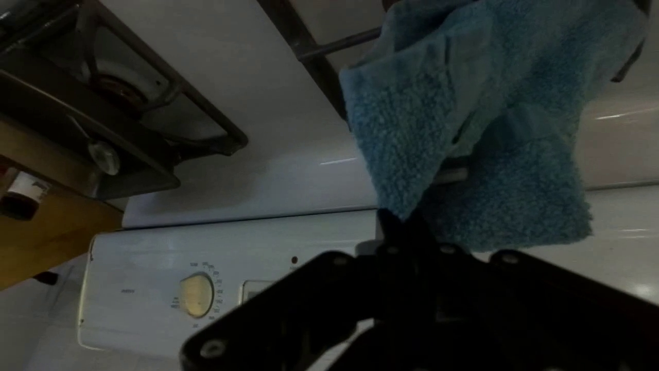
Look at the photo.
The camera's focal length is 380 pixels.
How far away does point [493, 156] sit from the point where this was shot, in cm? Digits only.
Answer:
16.5
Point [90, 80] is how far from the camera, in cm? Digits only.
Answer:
41.3
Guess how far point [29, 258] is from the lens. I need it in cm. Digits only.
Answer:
61.1
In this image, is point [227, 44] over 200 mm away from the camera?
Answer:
yes
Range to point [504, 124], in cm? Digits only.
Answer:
16.6
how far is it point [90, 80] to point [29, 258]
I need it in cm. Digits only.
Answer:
37.8
